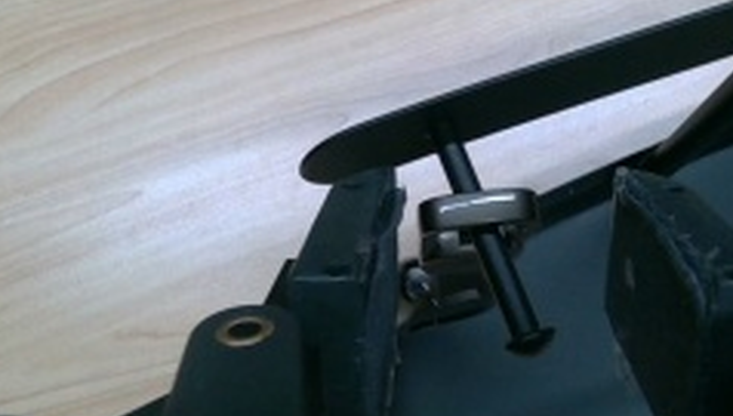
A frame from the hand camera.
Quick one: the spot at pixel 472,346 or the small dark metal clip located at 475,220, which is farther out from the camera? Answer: The spot at pixel 472,346
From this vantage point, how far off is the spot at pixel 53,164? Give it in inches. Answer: About 12.5 in
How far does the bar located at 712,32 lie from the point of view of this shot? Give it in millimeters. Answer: About 109 mm
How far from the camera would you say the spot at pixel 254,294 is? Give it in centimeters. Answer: About 29.6 cm
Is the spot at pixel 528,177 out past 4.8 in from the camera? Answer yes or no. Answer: Yes
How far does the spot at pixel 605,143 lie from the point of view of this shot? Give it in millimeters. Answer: About 300 mm
